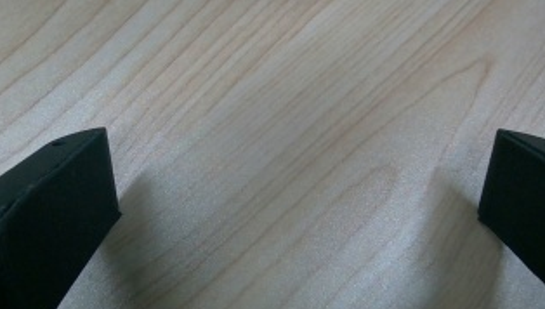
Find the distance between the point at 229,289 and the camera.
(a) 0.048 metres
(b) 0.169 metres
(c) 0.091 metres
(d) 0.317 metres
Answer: c
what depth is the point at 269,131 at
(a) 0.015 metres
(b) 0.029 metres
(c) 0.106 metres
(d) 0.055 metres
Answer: c
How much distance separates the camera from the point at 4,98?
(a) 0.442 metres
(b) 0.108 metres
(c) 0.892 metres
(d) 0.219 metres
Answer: b
